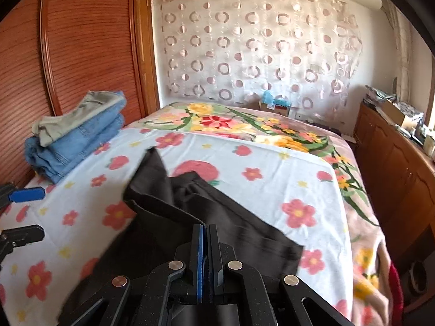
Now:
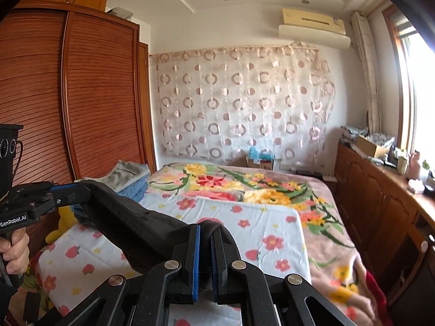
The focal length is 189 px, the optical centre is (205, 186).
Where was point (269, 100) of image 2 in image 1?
[288, 43]
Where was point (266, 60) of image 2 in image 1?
[285, 2]
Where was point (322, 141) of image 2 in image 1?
[344, 97]
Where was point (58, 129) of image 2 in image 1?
[38, 75]
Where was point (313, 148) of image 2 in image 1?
[334, 101]
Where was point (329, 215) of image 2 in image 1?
[353, 179]
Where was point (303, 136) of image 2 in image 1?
[324, 87]
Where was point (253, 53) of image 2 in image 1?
out of view
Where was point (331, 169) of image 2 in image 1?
[351, 129]
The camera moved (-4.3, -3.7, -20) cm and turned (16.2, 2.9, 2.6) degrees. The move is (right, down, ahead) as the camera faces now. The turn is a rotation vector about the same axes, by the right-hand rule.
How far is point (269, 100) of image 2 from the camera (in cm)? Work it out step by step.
In image 1: (288, 43)
Lens distortion: too large to triangulate
Estimated depth ≈ 201.4 cm
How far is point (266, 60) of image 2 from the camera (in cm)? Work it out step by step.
In image 1: (285, 2)
Lens distortion: too large to triangulate
Estimated depth ≈ 180.2 cm
